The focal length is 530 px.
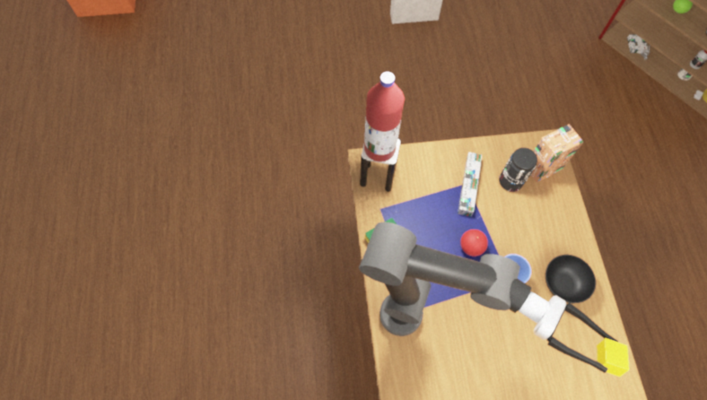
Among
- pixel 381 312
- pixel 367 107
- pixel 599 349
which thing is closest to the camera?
pixel 599 349

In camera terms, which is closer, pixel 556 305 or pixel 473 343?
pixel 556 305

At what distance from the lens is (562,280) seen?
1488 millimetres

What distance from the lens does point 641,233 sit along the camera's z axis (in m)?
2.43

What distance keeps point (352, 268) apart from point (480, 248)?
0.97 meters

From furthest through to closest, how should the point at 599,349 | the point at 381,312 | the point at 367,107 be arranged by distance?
the point at 381,312, the point at 367,107, the point at 599,349

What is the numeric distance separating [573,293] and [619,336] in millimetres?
158

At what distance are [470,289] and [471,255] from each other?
37.4cm

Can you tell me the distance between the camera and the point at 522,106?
107.00 inches

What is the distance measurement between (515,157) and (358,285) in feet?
3.50

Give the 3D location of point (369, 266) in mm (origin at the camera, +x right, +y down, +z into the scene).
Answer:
(30, 126, 1007)

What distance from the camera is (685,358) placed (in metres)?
2.21

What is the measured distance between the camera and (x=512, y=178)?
152.8cm

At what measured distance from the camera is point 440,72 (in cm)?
280.2

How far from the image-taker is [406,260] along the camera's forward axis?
1.02 metres

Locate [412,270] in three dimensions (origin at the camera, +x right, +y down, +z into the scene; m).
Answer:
(0.116, 0.138, 1.045)

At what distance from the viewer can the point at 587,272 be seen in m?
1.47

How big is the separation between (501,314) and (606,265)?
117.3cm

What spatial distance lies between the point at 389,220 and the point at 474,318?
356 millimetres

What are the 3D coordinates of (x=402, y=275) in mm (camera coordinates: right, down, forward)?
(94, 145, 1015)

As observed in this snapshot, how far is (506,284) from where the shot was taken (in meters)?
1.14

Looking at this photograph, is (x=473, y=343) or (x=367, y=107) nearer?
(x=367, y=107)

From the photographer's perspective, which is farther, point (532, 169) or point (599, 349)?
point (532, 169)
